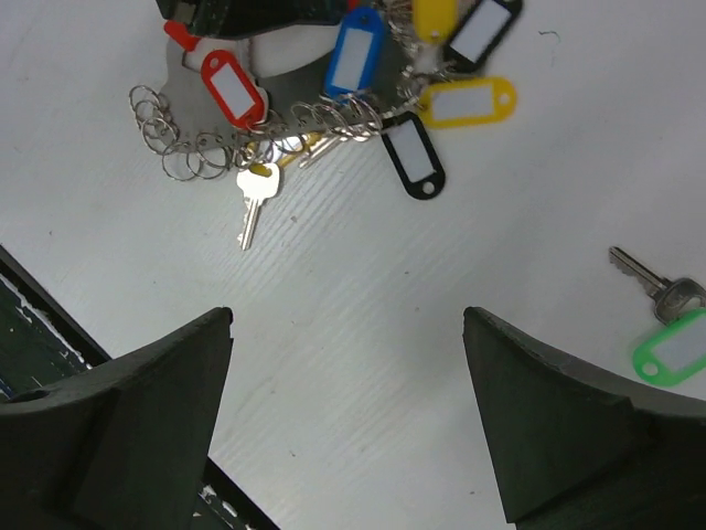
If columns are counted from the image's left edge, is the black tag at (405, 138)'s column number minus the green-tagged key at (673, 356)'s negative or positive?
negative
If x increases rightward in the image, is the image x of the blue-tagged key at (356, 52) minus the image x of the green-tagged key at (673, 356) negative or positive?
negative
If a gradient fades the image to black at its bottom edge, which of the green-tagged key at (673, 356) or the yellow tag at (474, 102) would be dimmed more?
the green-tagged key
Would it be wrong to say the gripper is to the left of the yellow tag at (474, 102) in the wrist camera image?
no
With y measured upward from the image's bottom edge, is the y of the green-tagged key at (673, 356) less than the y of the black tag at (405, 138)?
yes
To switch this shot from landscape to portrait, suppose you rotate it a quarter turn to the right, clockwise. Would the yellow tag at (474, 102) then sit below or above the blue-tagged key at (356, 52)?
below
